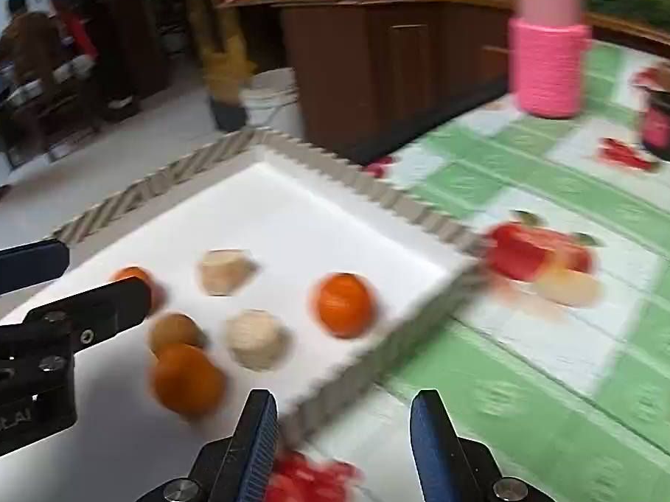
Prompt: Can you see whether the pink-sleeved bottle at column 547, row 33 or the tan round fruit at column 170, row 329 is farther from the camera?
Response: pink-sleeved bottle

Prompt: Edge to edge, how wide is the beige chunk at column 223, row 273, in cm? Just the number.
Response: 3.2

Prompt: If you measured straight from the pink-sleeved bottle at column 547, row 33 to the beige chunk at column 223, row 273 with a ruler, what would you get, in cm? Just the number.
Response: 37.1

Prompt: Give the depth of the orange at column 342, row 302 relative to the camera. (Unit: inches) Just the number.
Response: 8.9

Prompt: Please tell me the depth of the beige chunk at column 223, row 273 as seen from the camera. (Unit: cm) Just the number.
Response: 26.2

